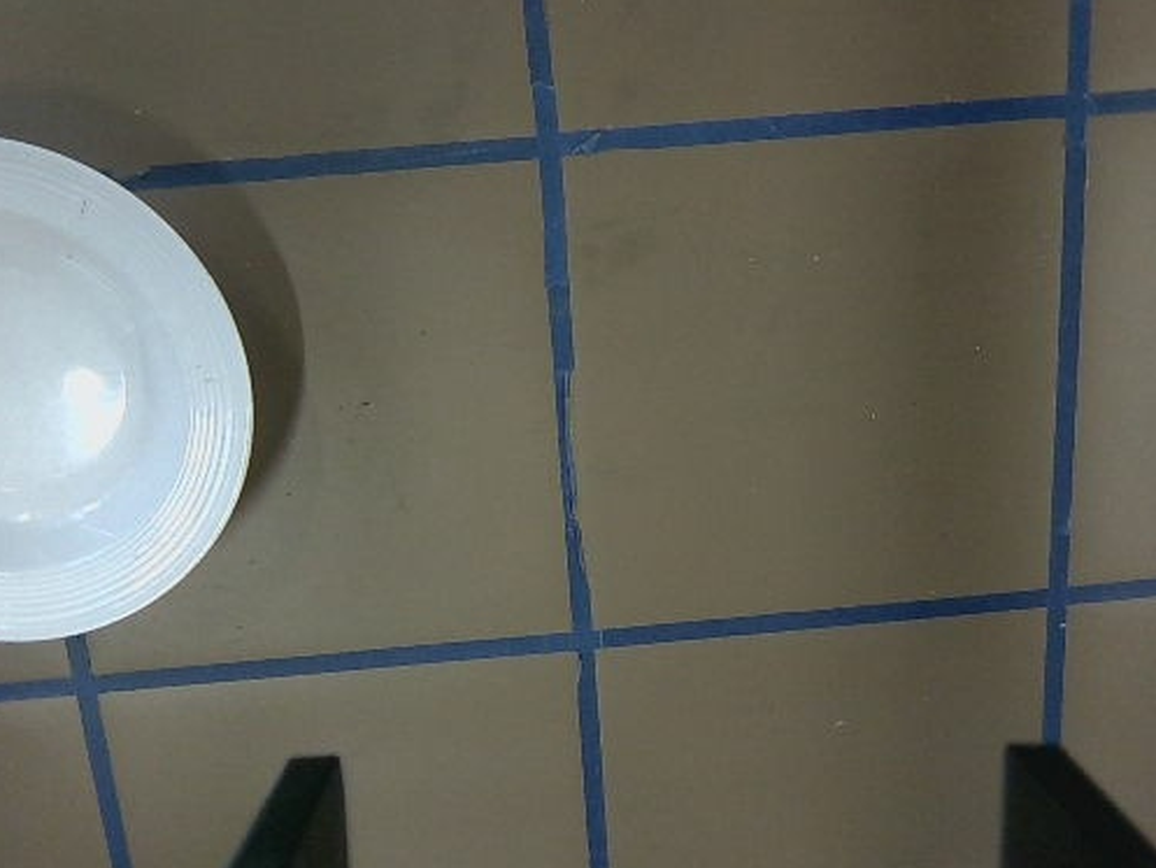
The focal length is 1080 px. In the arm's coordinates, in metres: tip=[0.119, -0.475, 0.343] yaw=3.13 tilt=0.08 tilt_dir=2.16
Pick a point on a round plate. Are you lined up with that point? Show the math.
Round plate: pixel (26, 422)
Spot straight below the gripper: (579, 378)
Error right in the image ≈ -0.250 m
Error up in the image ≈ -0.012 m
Image right, in the arm's axes = (cos(yaw), sin(yaw)) = (cos(3.13), sin(3.13)) = (-1.000, 0.012)
Image up, in the arm's axes = (-sin(yaw), cos(yaw)) = (-0.012, -1.000)
Move = error right × image right + error up × image up = -0.250 × (-1.000, 0.012) + (-0.012) × (-0.012, -1.000) = (0.250, 0.009) m
New position = tip + move = (0.119, -0.475) + (0.250, 0.009) = (0.369, -0.466) m
Distance to move = √(0.250² + 0.009²) = 0.250 m
Lined up (within 0.02 m)? 0.250 ≥ 0.02, so no
